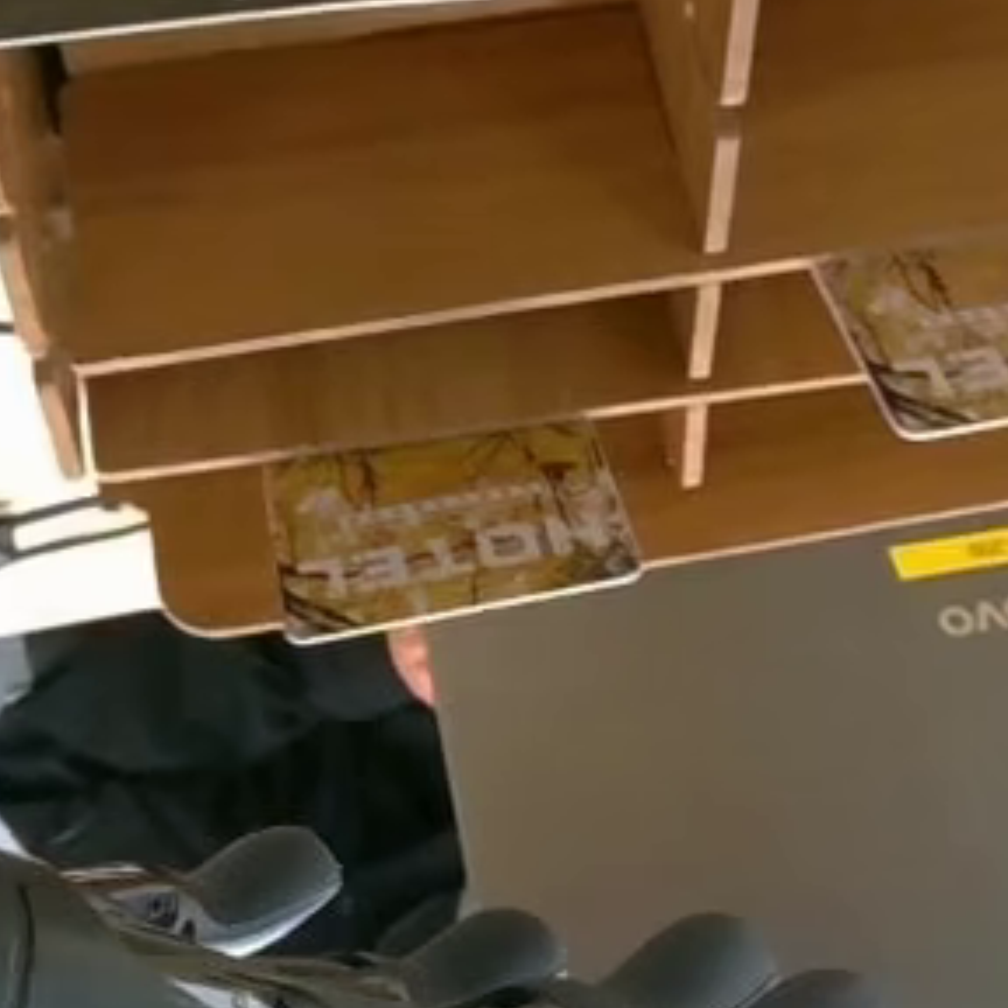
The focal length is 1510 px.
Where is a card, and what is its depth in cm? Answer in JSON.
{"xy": [442, 526], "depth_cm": 22.8}
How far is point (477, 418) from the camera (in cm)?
23.9
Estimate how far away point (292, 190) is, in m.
0.226
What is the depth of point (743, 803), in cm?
40.0
